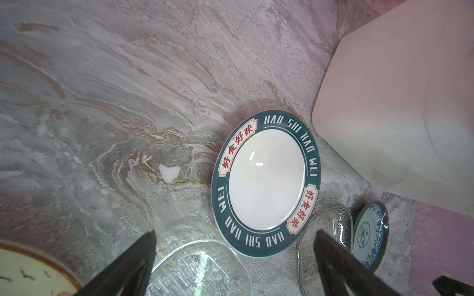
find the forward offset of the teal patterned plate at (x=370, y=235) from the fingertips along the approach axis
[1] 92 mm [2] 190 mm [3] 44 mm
[2] 190 mm
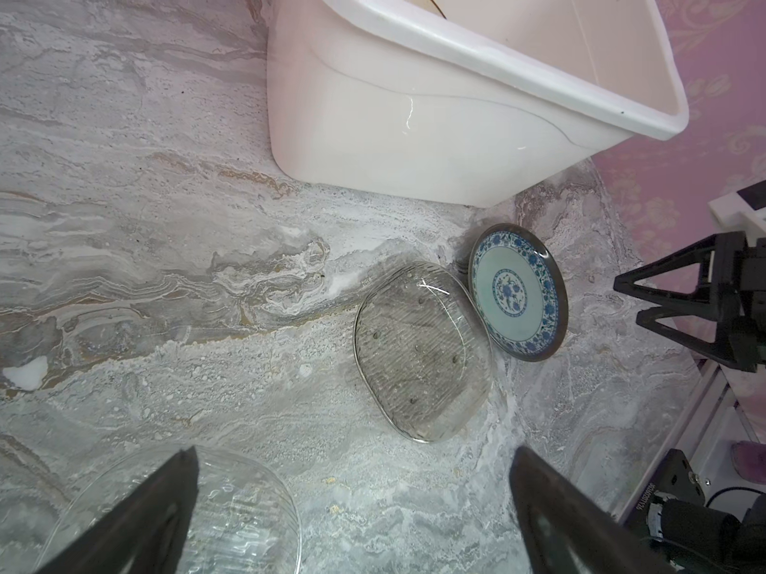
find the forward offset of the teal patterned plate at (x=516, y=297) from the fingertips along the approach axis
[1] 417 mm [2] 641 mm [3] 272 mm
[3] 272 mm
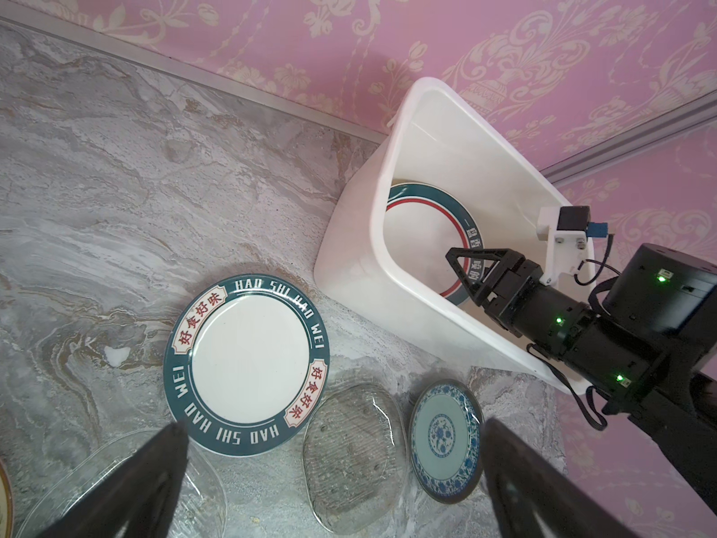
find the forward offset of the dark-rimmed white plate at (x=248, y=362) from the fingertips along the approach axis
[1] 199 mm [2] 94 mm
[1] 199 mm
